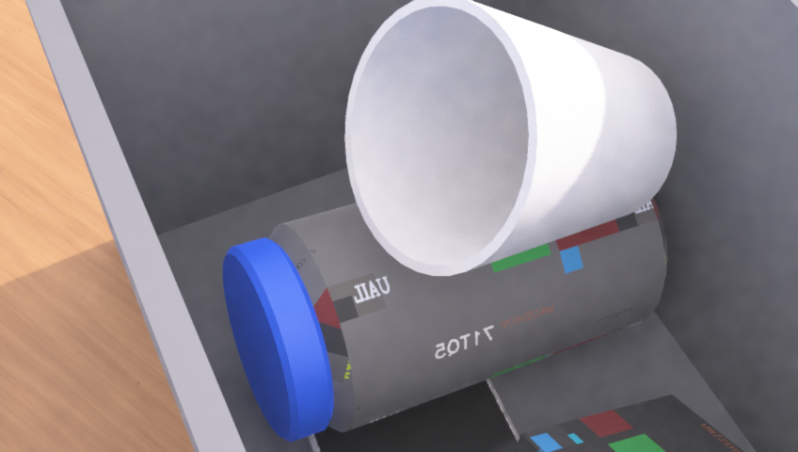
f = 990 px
Out of the spot at [61, 394] and the cup at pixel [472, 136], the one further from the camera is the spot at [61, 394].
Out of the spot at [161, 170] and the jar at pixel [412, 329], the one further from the camera is the spot at [161, 170].
Out of the spot at [627, 230] and the spot at [560, 155], the one further from the camera is the spot at [627, 230].
